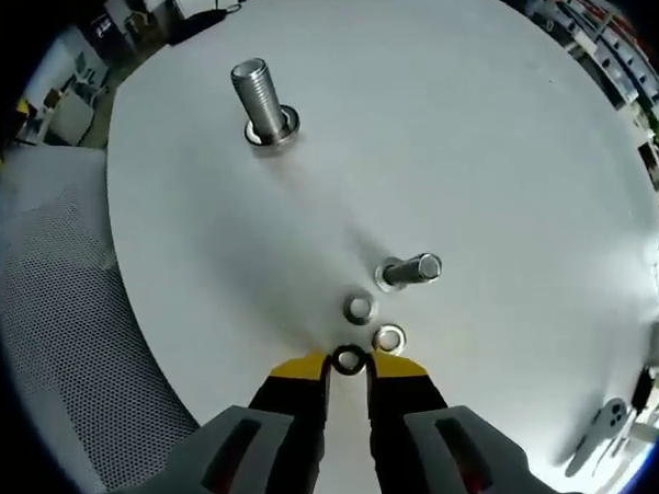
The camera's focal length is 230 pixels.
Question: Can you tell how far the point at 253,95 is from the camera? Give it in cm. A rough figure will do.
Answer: 9

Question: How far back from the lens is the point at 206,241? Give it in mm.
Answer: 136

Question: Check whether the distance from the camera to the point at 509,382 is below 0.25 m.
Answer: yes

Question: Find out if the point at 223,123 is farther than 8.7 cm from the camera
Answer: yes

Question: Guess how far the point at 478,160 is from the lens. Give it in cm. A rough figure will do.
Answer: 14

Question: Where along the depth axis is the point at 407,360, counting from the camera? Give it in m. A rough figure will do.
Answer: 0.09

